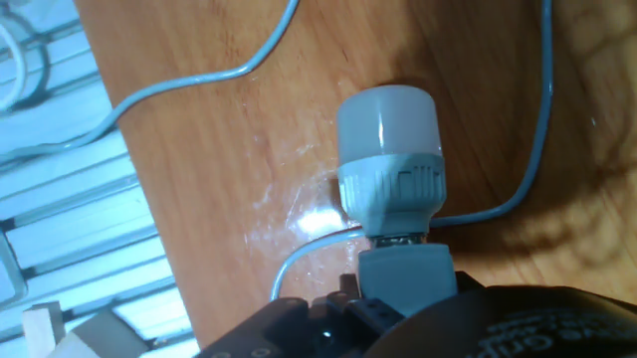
- camera depth of the spot at pixel (x=173, y=336): 37.9 centimeters.
- depth to the spot at pixel (x=558, y=82): 34.0 centimeters.
- d(the spot at pixel (x=530, y=177), the spot at pixel (x=475, y=237)): 6.1 centimeters.
- the spot at pixel (x=194, y=195) camera range: 36.8 centimeters.
- the spot at pixel (x=530, y=177) camera distance: 34.4 centimeters.
- the spot at pixel (x=475, y=237) camera distance: 35.2 centimeters.
- the spot at pixel (x=185, y=86) observed depth: 36.1 centimeters.
- lens-to-spot at pixel (x=581, y=72) distance: 33.9 centimeters.
